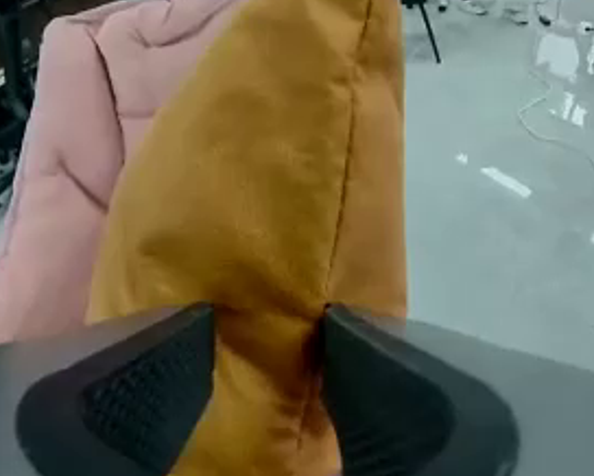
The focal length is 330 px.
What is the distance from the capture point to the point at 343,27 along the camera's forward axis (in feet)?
0.315

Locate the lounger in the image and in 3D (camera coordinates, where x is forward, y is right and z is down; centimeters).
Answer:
[79, 173], at (52.7, -39.6, -10.0)

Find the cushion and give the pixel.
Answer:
[267, 153]

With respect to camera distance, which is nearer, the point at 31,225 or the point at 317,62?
the point at 317,62

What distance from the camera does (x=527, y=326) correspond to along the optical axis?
858 mm

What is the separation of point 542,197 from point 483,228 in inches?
10.68

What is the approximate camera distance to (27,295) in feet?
1.435

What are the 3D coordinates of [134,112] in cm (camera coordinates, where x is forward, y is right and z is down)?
(53.6, -30.2, -22.1)

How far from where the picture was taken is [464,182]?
3.854 feet

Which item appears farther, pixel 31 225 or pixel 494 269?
pixel 494 269

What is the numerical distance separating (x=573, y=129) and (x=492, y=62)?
673 millimetres

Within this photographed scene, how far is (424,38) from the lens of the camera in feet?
6.166

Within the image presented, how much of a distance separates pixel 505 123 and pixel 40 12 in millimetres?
3117

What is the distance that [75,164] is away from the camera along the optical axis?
0.518 meters

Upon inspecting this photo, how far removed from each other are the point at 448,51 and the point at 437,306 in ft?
5.248

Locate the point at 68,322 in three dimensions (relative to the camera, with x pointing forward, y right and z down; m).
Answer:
(0.479, -0.359, 0.153)

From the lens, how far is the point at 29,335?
0.424m

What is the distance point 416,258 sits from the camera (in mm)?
1059

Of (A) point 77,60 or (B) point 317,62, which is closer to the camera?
(B) point 317,62
